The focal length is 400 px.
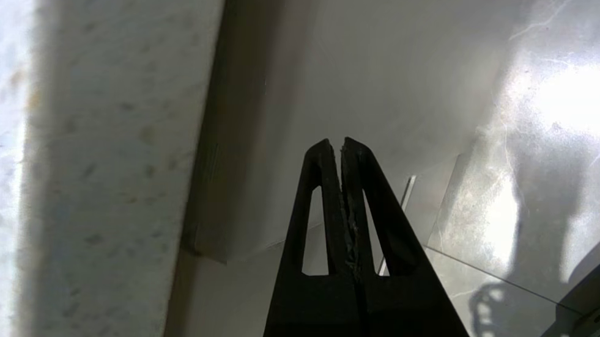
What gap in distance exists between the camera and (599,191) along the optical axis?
70.9 cm

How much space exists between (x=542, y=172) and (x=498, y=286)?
261 millimetres

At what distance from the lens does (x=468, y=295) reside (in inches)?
34.32

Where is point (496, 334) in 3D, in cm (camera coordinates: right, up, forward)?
(42.7, -36.3, 84.4)

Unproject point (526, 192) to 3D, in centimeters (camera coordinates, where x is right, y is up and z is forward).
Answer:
(45.2, -4.7, 77.9)

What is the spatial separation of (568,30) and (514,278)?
1.620ft

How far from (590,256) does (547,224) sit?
0.089 metres

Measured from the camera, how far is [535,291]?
2.587 ft

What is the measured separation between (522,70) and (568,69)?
7.6 cm

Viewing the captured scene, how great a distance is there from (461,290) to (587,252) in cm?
26.1

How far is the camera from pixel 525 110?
762 millimetres

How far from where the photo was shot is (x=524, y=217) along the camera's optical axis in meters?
0.786

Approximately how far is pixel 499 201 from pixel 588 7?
388 mm

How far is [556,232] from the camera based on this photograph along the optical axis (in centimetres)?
75.4

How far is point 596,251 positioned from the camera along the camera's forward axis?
719 millimetres

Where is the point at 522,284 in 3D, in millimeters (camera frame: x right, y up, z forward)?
(460, -242, 805)

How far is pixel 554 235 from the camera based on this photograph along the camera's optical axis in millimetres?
756

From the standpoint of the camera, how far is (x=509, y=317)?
0.825 metres
